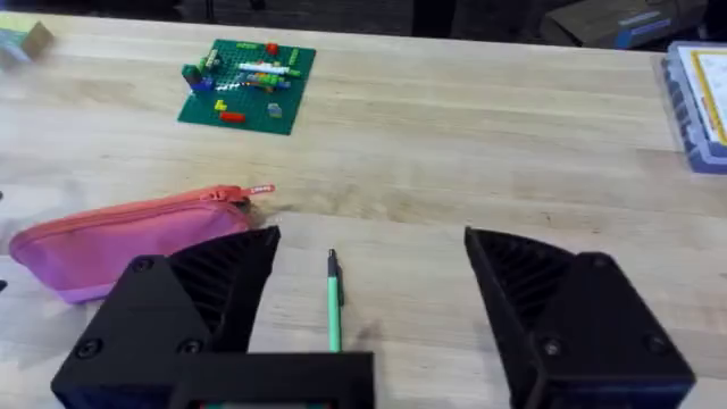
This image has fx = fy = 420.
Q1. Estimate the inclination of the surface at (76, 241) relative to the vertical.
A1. About 31 degrees

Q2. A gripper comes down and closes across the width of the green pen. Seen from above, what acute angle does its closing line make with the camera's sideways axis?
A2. About 2 degrees

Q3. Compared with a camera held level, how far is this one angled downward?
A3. About 63 degrees

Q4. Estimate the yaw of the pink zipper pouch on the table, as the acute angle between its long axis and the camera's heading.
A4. About 78 degrees

